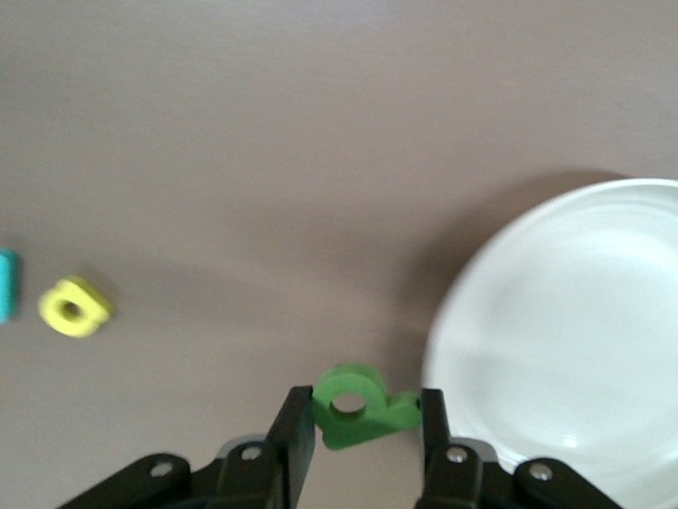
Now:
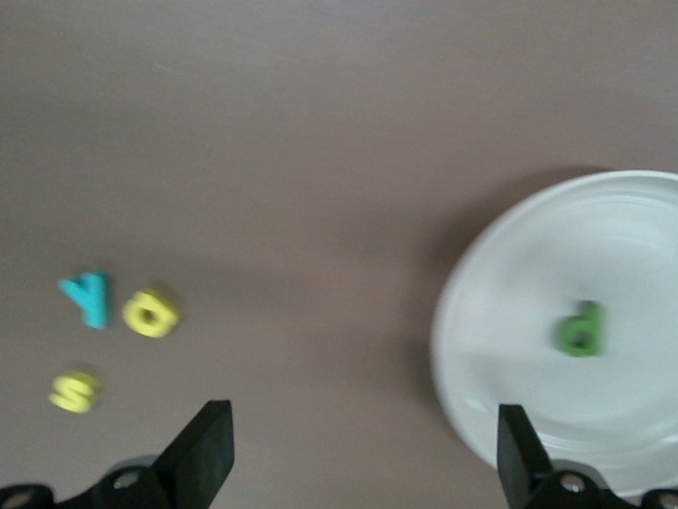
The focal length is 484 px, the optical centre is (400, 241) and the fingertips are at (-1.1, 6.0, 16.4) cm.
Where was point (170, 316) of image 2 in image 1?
[99, 312]
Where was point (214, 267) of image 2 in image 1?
[161, 256]
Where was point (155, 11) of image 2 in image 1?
out of view
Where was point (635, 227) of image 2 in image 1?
[641, 239]
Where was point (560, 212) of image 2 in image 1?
[569, 221]
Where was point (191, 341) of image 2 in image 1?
[122, 344]
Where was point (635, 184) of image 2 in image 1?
[649, 192]
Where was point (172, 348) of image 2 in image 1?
[98, 352]
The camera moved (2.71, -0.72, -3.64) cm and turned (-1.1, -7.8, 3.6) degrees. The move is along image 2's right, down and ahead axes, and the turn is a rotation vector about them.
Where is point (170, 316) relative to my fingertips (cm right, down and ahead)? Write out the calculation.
Match in image 1: (99, 312)
Lens distortion: small
Without the rotation = (99, 312) rotated by (1.1, 7.8, -3.6) degrees = (189, 313)
Shift in x = 189 − 170 = 19 px
Pixels from centre = 189 − 400 = -211 px
Depth = (focal length × move right − pixels from centre × move ahead) ÷ shift = (484 × 2.71 − (-211) × (-3.64)) ÷ 19 = (1311.64 − 768.04) ÷ 19 = 543.6 ÷ 19 = 28.6 cm
Right of the camera ≈ -13.7 cm
Down from the camera ≈ 4.5 cm
Offset = (right, down, depth) − fingertips = (-13.7, 4.5, 28.6) − (-1.1, 6.0, 16.4) = (-12.6, -1.5, 12.2) cm
Would closing now pinch that exact spot? no
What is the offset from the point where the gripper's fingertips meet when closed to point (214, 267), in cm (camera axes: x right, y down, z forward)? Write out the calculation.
Match in image 1: (161, 256)
Lens distortion: small
Without the rotation = (161, 256) rotated by (1.1, 7.8, -3.6) degrees = (239, 258)
Shift in x = 239 − 214 = 25 px
Pixels from centre = 239 − 400 = -161 px
Depth = (focal length × move right − pixels from centre × move ahead) ÷ shift = (484 × 2.71 − (-161) × (-3.64)) ÷ 25 = (1311.64 − 586.04) ÷ 25 = 725.6 ÷ 25 = 29.0 cm
Right of the camera = (x − centre x) × depth ÷ focal length = (214 − 400) × 29.0 ÷ 484 = -11.1 cm
Down from the camera = (y − centre y) × depth ÷ focal length = (267 − 241) × 29.0 ÷ 484 = 1.6 cm
Offset = (right, down, depth) − fingertips = (-11.1, 1.6, 29.0) − (-1.1, 6.0, 16.4) = (-10.0, -4.4, 12.6) cm
Would closing now pinch that exact spot? no
